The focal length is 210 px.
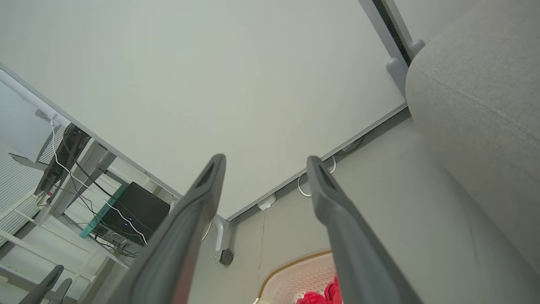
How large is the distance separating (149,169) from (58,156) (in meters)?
0.560

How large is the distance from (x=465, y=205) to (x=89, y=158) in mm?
1489

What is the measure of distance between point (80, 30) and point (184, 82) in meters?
0.337

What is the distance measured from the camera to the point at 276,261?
0.744 metres

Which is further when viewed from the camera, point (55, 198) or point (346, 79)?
point (55, 198)

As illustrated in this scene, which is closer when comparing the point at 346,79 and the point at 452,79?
the point at 452,79

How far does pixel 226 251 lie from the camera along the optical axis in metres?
0.917

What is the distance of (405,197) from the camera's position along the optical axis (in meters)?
0.572

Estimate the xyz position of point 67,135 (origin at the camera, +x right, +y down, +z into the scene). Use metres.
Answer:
(-0.911, -0.071, 0.904)

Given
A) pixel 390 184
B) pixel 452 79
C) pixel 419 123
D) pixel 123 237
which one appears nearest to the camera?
pixel 452 79

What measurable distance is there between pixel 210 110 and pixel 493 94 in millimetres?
688

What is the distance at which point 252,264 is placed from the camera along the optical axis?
2.680ft

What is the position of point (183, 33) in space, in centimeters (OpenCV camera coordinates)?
(-24.8, -34.5, 59.8)

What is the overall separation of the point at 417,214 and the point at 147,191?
229.3 cm

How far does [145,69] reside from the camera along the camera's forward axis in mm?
654

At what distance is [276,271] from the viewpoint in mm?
517

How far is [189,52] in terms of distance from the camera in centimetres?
62.5

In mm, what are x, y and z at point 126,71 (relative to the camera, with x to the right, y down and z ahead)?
(-459, -258, 658)

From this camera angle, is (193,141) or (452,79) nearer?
(452,79)

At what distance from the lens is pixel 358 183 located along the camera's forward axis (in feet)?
2.354

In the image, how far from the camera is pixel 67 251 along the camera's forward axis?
83.25 inches

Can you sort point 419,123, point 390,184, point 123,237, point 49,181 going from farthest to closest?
point 123,237 → point 49,181 → point 390,184 → point 419,123

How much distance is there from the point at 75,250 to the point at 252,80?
2861mm
